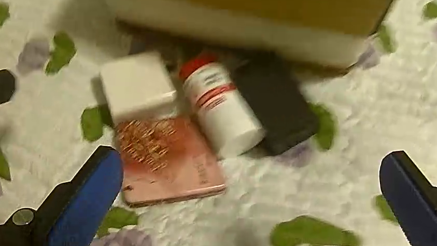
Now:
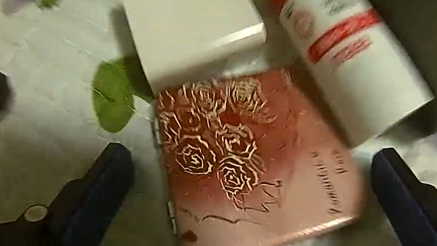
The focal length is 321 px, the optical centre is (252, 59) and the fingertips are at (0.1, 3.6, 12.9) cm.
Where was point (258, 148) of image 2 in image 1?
[167, 152]
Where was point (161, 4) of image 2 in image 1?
[121, 78]
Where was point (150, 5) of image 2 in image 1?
[115, 78]
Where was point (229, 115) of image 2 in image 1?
[153, 136]
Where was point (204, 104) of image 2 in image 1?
[141, 130]
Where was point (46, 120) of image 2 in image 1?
[50, 137]
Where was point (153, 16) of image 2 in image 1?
[116, 84]
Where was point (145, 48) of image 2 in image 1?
[112, 100]
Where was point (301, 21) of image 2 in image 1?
[193, 89]
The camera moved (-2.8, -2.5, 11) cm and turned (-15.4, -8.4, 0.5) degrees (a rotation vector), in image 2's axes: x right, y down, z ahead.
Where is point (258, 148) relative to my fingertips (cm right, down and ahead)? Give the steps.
In image 1: (167, 152)
Lens distortion: too large to triangulate
Estimated depth ≈ 10.6 cm
Right of the camera = (x - centre x) * depth / focal length = (258 - 252) * 10.6 / 321 = 0.2 cm
Down from the camera = (y - centre y) * depth / focal length = (148 - 59) * 10.6 / 321 = 2.9 cm
From the fingertips = (right, down, depth) - fingertips = (0.2, 2.9, 10.6) - (0.1, 3.6, 12.9) = (0.1, -0.7, -2.3) cm
Between the fingers? maybe
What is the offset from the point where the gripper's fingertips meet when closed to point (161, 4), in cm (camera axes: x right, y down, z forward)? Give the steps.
In image 1: (121, 78)
Lens distortion: too large to triangulate
Estimated depth ≈ 12.0 cm
Right of the camera ≈ -3.6 cm
Down from the camera ≈ -2.1 cm
From the fingertips = (right, down, depth) - fingertips = (-3.6, -2.1, 12.0) - (0.1, 3.6, 12.9) = (-3.7, -5.7, -0.9) cm
Between the fingers? no
